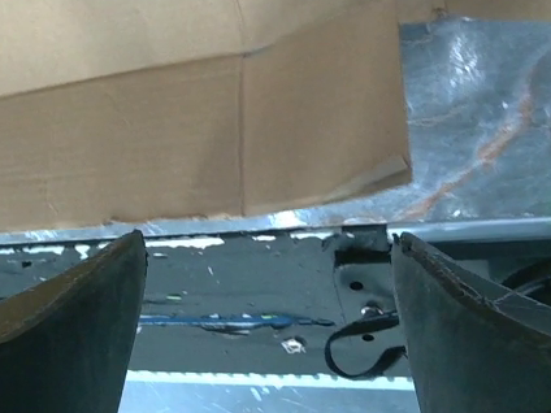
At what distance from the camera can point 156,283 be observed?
0.273 m

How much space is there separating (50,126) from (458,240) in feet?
0.567

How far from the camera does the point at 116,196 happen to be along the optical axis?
6.98 inches

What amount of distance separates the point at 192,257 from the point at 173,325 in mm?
60

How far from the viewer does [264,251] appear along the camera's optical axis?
0.241 metres

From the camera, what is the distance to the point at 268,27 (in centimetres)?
16.8

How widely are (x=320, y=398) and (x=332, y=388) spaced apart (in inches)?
0.57

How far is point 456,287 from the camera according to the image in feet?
0.334

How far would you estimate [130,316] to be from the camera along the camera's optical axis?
133 mm

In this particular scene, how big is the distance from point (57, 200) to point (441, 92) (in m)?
0.142

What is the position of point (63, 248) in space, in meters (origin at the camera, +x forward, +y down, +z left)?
(0.267, 0.022, 0.112)

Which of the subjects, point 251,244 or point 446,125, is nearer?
point 446,125

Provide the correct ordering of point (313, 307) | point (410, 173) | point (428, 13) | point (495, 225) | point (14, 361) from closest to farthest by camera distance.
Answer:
point (14, 361), point (410, 173), point (428, 13), point (495, 225), point (313, 307)

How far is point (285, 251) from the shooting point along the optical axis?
0.239 metres

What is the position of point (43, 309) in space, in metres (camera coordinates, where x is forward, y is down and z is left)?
(0.090, 0.018, 0.041)

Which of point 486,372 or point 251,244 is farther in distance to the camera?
point 251,244

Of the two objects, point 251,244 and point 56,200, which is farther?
point 251,244

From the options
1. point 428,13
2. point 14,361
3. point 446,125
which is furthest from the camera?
point 446,125

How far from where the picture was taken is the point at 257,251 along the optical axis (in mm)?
242

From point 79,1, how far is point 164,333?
19.3 cm

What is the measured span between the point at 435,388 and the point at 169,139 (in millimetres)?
116

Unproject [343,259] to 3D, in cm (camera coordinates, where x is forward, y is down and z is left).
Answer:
(23.0, 2.4, -3.1)

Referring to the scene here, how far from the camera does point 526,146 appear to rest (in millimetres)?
182
